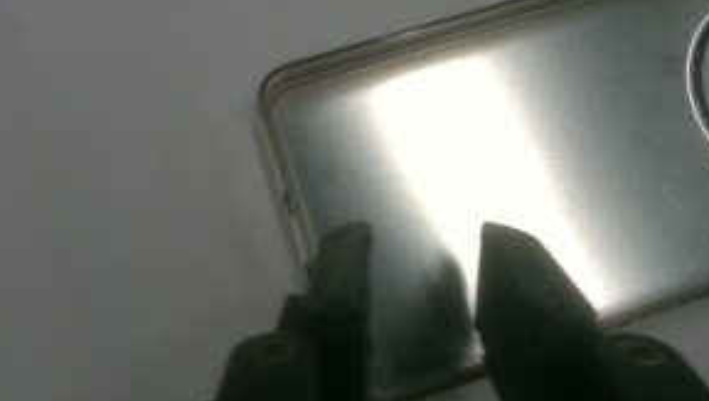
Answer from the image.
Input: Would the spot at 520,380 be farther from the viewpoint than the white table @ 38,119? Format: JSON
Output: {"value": false}
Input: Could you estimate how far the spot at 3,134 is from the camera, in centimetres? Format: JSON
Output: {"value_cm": 12.9}
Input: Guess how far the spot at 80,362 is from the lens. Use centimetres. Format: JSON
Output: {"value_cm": 11.8}
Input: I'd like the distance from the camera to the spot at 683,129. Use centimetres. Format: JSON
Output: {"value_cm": 12.9}
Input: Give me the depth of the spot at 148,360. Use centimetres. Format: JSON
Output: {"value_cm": 11.8}
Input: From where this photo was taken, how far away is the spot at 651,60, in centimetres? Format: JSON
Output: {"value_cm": 13.4}
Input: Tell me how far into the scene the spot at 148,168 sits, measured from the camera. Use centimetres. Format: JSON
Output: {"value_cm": 12.8}
